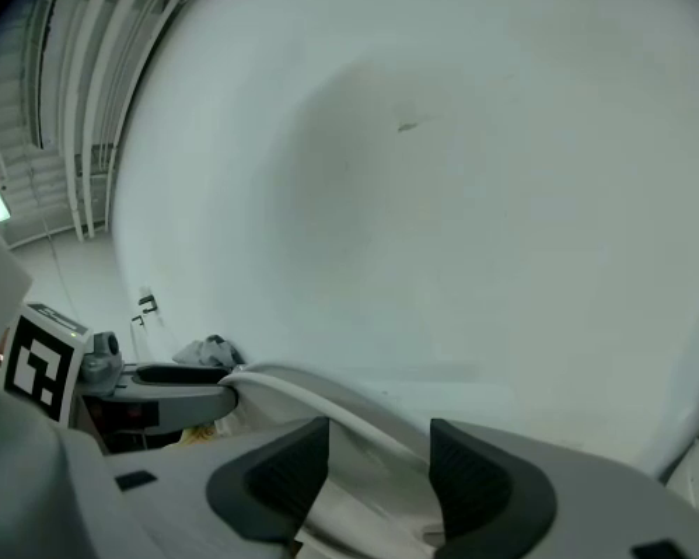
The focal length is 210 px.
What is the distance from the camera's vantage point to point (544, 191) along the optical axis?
0.628ft

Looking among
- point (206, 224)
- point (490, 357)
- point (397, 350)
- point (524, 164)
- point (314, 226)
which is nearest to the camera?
point (524, 164)

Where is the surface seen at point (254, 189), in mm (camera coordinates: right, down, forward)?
(-205, -195, 438)

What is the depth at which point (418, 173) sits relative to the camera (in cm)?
27.0

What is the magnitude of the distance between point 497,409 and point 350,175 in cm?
45.4

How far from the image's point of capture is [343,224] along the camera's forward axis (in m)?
0.34

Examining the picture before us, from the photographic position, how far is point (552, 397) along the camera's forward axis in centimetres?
21.0

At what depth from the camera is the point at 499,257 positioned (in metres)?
0.23

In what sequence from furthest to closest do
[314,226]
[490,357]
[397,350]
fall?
1. [314,226]
2. [397,350]
3. [490,357]

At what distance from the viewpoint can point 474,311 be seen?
0.26 metres

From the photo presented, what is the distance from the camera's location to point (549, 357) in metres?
0.21

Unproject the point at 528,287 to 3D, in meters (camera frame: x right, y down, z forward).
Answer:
(0.232, 0.003, 0.220)

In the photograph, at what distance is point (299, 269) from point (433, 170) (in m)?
0.29

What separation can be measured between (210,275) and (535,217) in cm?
78.2

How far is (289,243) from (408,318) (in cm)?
26.5

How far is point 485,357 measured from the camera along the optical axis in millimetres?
263

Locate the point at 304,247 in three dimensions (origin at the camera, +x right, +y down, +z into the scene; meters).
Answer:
(-0.083, -0.060, 0.395)

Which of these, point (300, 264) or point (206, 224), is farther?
point (206, 224)

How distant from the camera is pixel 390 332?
339mm

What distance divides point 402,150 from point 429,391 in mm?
387

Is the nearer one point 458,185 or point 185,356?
point 458,185

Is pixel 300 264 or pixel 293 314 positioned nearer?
pixel 300 264

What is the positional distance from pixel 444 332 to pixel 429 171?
231 millimetres
